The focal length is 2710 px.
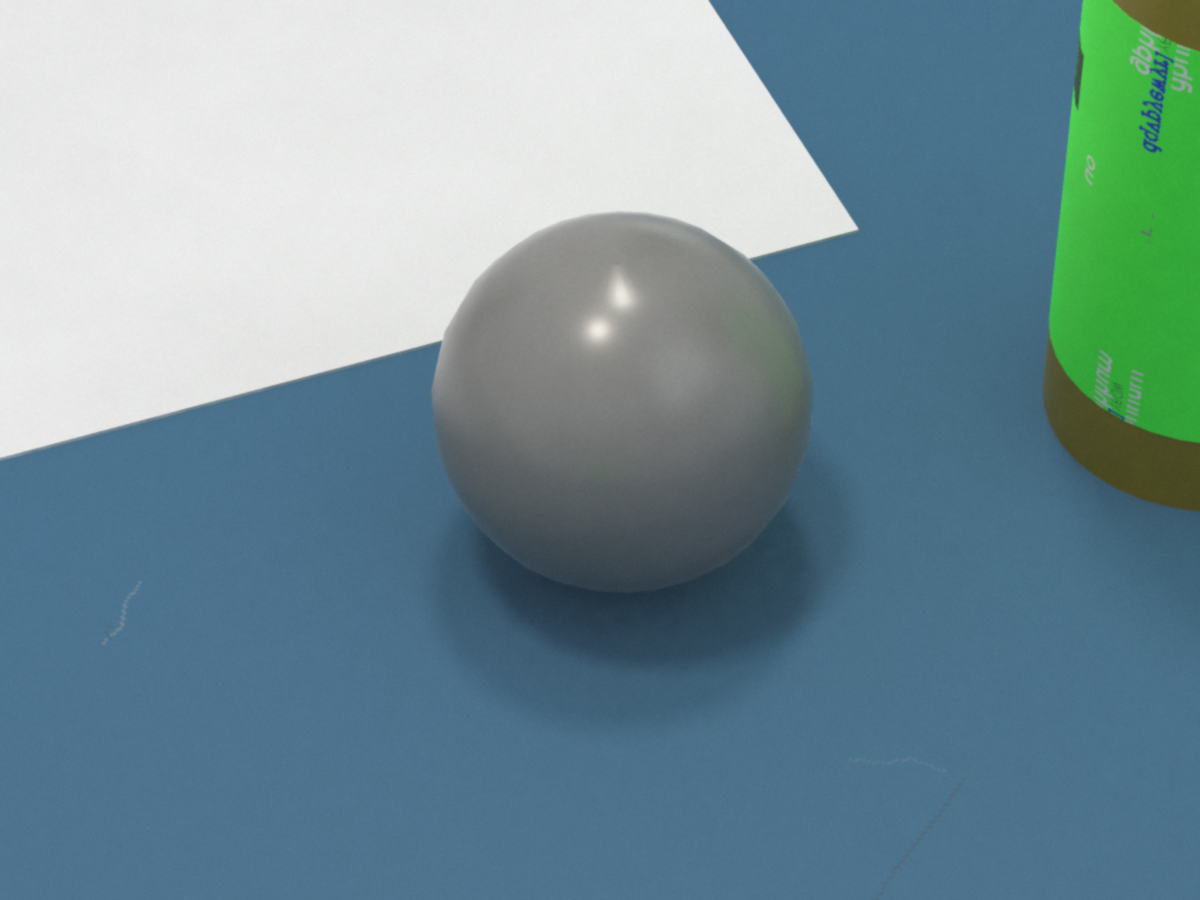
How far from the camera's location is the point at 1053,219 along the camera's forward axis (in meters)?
0.473

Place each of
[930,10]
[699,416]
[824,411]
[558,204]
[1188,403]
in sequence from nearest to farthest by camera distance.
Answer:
[699,416] → [1188,403] → [824,411] → [558,204] → [930,10]

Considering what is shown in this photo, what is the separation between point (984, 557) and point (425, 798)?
0.312 ft

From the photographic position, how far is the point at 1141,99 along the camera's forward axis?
0.376 meters

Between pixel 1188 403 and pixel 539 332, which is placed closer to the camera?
pixel 539 332

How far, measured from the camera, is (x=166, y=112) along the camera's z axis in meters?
0.503

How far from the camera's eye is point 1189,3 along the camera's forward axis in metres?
0.361

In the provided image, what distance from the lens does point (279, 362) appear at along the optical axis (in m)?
0.454

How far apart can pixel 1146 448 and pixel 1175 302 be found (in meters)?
0.031

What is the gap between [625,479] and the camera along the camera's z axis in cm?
37.8

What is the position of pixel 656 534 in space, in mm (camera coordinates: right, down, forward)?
(8, 12, 384)

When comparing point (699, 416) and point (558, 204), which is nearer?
point (699, 416)

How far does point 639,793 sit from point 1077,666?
6.9 cm

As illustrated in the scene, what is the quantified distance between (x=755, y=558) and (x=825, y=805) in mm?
49

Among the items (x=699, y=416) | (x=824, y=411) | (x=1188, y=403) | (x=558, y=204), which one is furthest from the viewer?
(x=558, y=204)

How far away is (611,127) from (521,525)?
5.05 inches

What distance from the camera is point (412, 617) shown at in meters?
0.414

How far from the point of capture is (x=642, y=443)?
377 millimetres

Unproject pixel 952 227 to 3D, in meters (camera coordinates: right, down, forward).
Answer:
(0.061, -0.039, 0.473)

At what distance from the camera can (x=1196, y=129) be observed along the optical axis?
373 mm

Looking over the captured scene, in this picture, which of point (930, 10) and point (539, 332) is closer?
point (539, 332)

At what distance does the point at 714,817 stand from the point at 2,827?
10.2cm

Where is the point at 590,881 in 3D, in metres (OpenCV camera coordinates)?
(-0.001, 0.060, 0.378)
